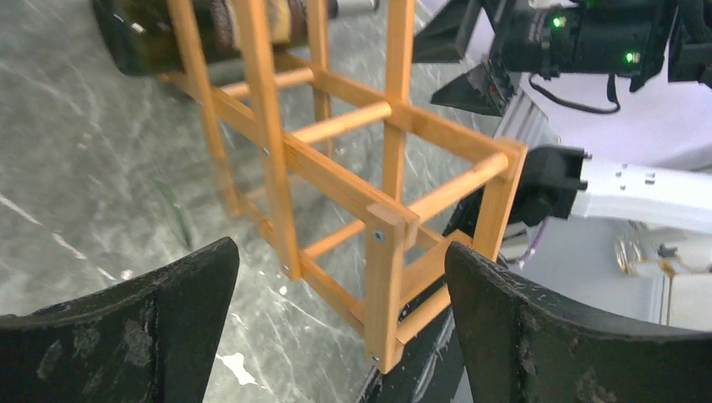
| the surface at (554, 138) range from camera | 707 mm |
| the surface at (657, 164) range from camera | 658 mm |
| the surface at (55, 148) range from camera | 310 mm |
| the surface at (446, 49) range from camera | 324 mm |
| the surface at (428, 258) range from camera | 285 mm |
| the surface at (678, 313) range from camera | 757 mm |
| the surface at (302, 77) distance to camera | 345 mm |
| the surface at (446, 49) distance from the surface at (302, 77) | 135 mm |
